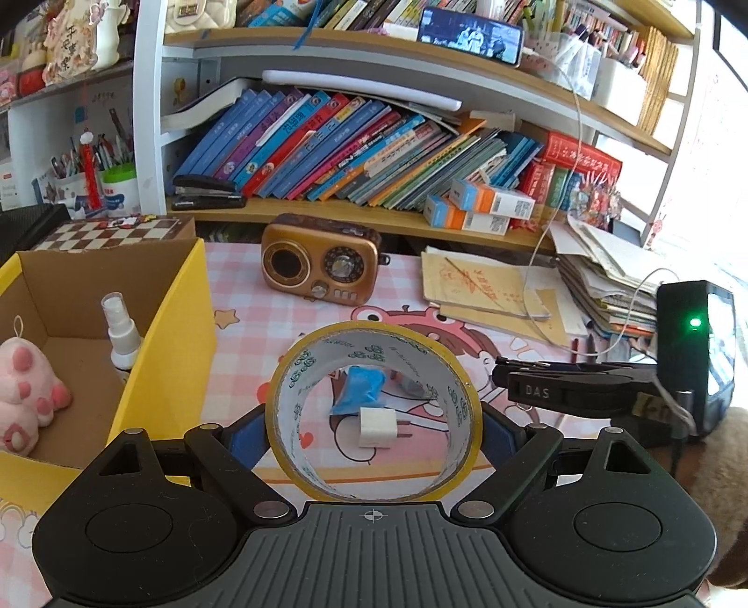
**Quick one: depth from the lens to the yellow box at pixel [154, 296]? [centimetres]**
28.4 cm

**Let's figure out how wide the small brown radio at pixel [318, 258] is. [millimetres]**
92 mm

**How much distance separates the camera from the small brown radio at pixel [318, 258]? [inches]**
15.0 in

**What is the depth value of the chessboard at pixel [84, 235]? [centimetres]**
38.4 cm

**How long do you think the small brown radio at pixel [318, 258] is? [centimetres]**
13.4 cm

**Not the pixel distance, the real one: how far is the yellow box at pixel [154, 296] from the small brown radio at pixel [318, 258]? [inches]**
7.2 in

